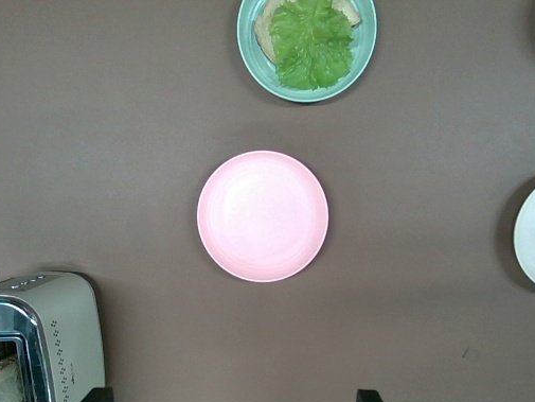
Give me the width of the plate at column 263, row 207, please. 200mm.
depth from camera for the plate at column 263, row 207 640mm.
